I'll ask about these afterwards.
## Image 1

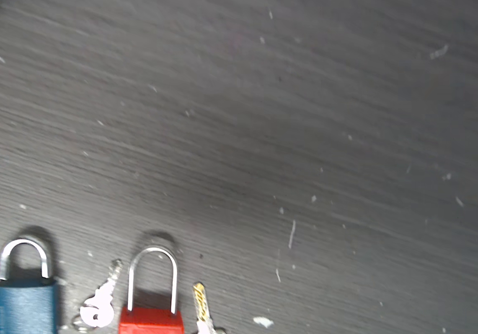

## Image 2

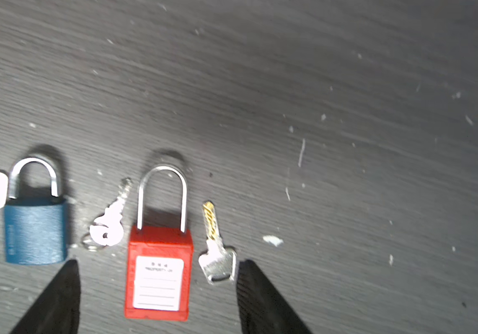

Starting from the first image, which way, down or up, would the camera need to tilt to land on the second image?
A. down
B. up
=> A. down
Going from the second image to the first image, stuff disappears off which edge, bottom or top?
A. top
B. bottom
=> B. bottom
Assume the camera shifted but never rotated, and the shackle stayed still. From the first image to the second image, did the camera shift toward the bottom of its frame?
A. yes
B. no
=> A. yes
